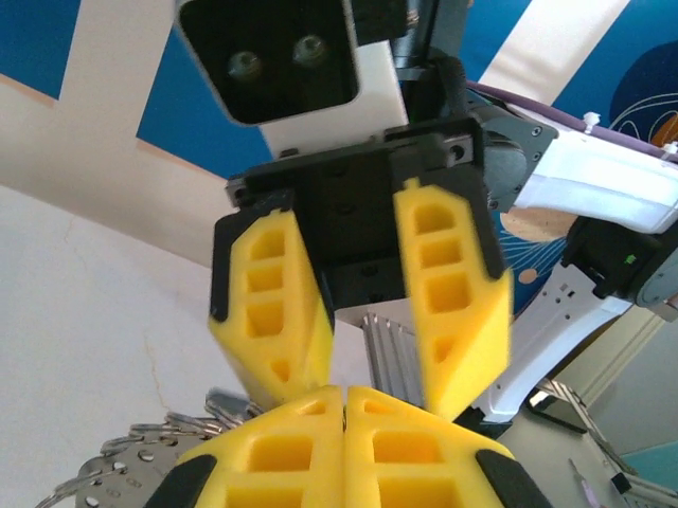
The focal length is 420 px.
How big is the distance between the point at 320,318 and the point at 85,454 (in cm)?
35.7

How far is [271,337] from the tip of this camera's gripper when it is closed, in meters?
0.03

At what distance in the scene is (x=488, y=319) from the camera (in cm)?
10.0

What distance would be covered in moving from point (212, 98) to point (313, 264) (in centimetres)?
54.2

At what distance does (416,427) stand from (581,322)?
1.371ft

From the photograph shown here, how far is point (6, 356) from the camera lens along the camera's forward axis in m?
0.41

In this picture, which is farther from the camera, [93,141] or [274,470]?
[93,141]

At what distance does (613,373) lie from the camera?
6.198 feet

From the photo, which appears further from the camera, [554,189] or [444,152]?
[554,189]

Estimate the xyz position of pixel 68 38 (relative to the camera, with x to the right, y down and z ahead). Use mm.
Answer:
(-369, -292, 560)

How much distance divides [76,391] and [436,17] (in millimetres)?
454

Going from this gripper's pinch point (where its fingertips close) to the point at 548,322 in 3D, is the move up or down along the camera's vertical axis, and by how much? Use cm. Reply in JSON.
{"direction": "down", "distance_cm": 3.9}

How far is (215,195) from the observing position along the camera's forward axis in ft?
2.27

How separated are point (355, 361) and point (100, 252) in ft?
1.36

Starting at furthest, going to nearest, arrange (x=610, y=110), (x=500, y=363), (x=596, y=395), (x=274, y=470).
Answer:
1. (x=596, y=395)
2. (x=610, y=110)
3. (x=500, y=363)
4. (x=274, y=470)

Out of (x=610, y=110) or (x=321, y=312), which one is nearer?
(x=321, y=312)

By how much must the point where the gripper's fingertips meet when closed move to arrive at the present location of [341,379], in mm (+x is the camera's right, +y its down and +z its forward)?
(1, 155, 533)

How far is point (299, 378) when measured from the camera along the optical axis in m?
0.10

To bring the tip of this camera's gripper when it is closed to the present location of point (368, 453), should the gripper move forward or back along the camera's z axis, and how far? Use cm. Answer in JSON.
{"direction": "back", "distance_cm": 2.9}

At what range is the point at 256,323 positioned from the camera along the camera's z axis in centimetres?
11.8

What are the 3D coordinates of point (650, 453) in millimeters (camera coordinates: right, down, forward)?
(1300, 837, 1724)

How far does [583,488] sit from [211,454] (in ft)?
2.82

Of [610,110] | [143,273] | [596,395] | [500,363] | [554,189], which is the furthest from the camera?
[596,395]

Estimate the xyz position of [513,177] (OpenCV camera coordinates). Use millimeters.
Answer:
(104, -46, 248)

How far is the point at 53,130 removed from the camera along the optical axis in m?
0.62

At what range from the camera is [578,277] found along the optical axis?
417 millimetres

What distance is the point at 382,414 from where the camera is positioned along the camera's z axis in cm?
7.8
